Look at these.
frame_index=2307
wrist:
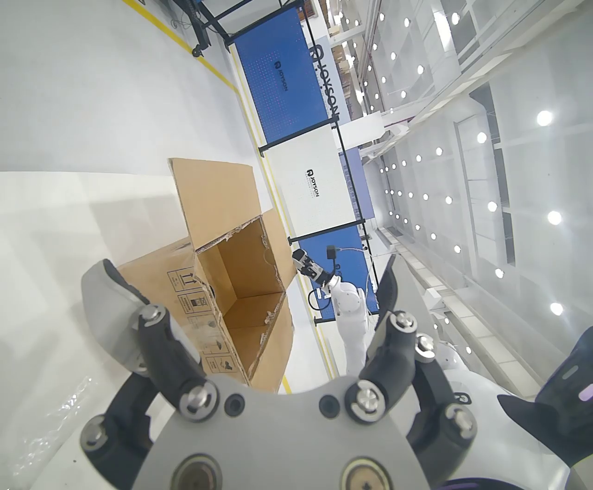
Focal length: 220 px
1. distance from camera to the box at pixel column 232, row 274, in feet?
Roughly 2.1 ft.
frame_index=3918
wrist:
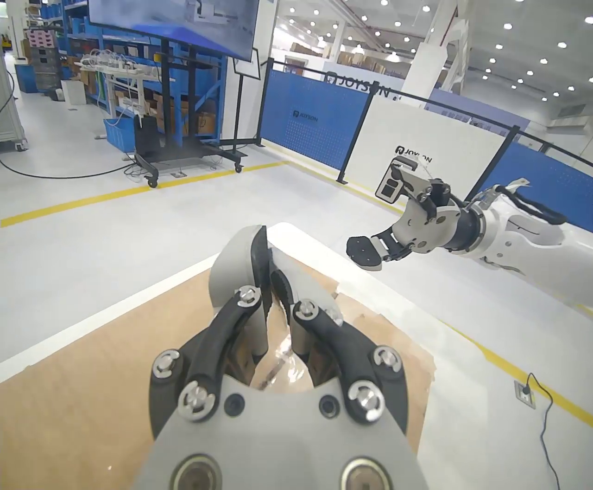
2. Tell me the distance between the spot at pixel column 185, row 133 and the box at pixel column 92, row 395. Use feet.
9.3 ft or so.
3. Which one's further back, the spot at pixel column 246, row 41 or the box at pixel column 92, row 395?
The spot at pixel column 246, row 41.
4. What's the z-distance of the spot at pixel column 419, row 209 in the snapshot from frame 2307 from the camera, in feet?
That's 21.5 ft.
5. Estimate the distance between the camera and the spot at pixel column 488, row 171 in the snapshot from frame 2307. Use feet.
That's 13.5 ft.
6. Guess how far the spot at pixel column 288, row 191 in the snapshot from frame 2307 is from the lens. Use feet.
10.8 ft, roughly.
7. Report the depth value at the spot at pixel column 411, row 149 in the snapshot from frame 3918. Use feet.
Estimated at 7.8 ft.
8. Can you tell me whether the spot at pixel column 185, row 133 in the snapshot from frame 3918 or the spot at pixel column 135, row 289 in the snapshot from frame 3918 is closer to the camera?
That's the spot at pixel column 135, row 289 in the snapshot from frame 3918.
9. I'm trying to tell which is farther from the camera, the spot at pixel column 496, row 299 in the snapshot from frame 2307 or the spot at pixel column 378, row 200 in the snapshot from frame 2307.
Farther: the spot at pixel column 378, row 200 in the snapshot from frame 2307
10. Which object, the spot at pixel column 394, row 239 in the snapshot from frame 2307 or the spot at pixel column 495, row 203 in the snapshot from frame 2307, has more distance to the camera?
The more distant is the spot at pixel column 394, row 239 in the snapshot from frame 2307.
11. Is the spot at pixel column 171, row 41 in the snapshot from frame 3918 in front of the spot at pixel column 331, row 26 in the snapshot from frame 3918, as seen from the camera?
yes
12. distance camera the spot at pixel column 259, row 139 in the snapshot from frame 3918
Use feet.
It's about 11.6 ft away.
